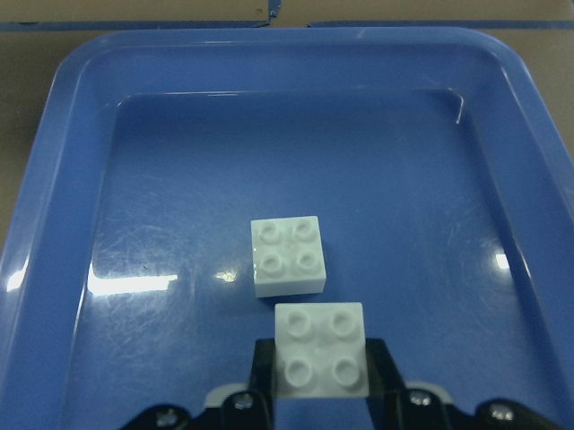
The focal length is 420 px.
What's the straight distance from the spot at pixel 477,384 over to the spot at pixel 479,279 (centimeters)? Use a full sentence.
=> Between the spot at pixel 477,384 and the spot at pixel 479,279, the distance is 5.0 cm.
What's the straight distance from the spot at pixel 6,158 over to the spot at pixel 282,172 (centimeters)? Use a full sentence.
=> Between the spot at pixel 6,158 and the spot at pixel 282,172, the distance is 15.7 cm.
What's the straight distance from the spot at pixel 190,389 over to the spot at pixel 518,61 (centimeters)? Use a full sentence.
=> Between the spot at pixel 190,389 and the spot at pixel 518,61, the distance is 24.7 cm.
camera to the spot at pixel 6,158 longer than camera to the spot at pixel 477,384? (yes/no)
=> yes
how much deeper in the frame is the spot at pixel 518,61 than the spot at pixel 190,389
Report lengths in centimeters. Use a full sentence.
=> How much farther the spot at pixel 518,61 is than the spot at pixel 190,389 from the camera: 6.3 cm.
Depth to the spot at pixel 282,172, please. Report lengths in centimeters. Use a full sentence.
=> From the look of it, the spot at pixel 282,172 is 23.5 cm from the camera.
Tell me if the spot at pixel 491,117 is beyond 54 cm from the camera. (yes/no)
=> no
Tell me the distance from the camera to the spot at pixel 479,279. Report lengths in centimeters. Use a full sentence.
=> The spot at pixel 479,279 appears at a camera distance of 20.6 cm.
